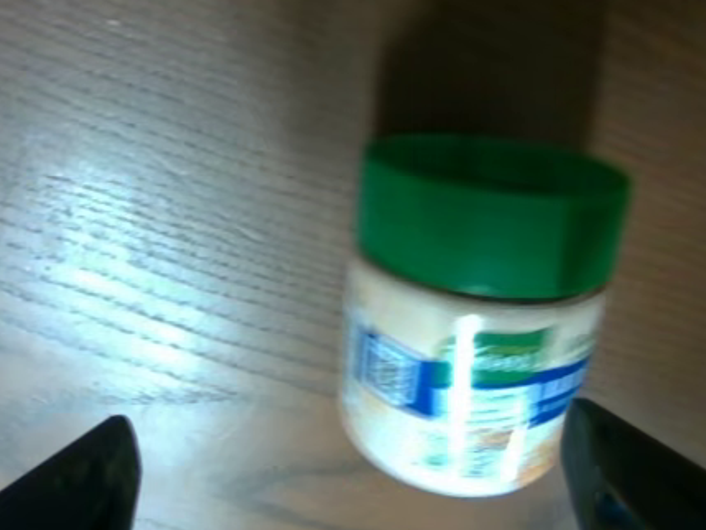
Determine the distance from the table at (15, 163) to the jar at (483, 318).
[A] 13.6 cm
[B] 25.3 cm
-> A
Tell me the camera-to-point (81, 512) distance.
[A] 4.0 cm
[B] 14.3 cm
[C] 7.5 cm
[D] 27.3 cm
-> C
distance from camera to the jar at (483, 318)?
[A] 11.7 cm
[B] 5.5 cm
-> A
